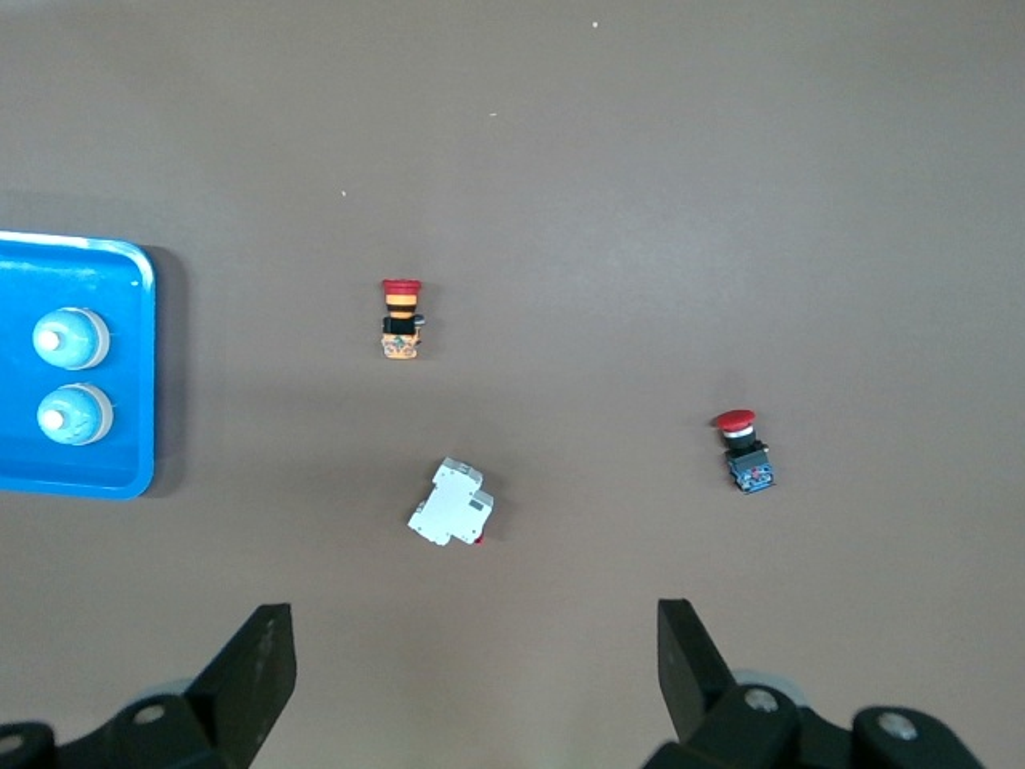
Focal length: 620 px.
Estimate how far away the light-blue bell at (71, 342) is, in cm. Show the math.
Actual span ≈ 6.1 cm
Edge pixels: (71, 308), (71, 369)
Apparent span = 369 − 308 = 61 px
Depth = focal length × actual span / apparent span = 620 × 6.1 / 61 = 62.0 cm
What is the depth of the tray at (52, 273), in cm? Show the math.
Actual span ≈ 26.2 cm
Edge pixels: (76, 495), (78, 237)
Apparent span = √((78 − 76)² + (495 − 237)²) = 258 px
Depth = focal length × actual span / apparent span = 620 × 26.2 / 258 = 63.0 cm
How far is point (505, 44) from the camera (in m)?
0.594
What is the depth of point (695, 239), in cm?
61.1
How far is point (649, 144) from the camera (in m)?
0.601
